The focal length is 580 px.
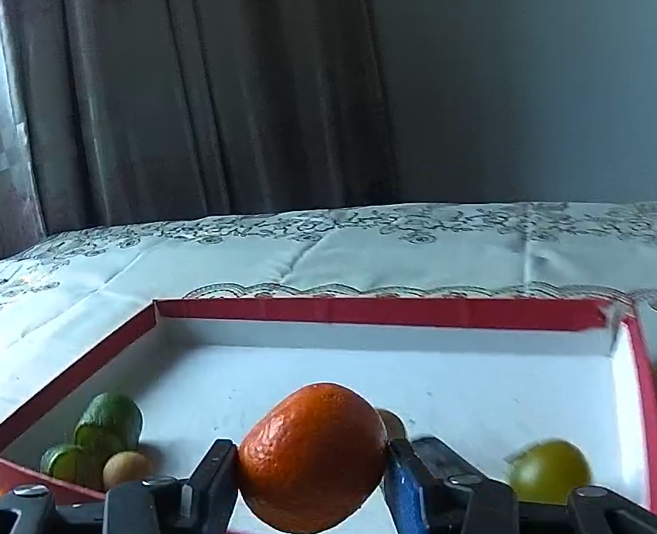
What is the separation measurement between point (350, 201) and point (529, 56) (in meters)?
0.547

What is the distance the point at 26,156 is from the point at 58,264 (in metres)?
0.281

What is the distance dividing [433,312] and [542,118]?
3.118 ft

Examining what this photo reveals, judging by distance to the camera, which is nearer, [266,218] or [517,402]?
[517,402]

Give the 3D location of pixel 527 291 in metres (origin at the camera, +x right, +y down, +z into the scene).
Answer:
(0.149, 0.017, 0.419)

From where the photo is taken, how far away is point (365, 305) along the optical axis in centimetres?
35.9

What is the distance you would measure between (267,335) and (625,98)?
3.190 ft

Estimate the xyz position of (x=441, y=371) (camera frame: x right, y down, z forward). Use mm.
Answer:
(65, 59, 326)

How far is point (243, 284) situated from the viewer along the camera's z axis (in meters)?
0.513

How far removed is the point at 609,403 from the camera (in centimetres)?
27.2

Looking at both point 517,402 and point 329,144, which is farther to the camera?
point 329,144

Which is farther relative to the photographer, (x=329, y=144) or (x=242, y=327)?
(x=329, y=144)

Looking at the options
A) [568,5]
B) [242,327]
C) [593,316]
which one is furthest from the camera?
[568,5]

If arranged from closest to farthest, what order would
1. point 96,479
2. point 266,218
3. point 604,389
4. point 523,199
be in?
point 96,479 < point 604,389 < point 266,218 < point 523,199

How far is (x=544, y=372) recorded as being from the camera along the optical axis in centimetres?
30.8

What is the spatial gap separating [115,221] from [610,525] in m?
0.930

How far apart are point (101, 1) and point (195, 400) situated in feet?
2.579

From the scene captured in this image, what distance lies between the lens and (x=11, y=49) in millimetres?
774

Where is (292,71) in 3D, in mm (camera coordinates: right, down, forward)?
(-78, -440, 1253)

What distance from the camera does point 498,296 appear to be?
0.420 m

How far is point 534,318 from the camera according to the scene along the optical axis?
1.058 ft

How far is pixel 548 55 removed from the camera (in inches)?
42.76

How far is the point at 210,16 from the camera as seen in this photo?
1.004 m
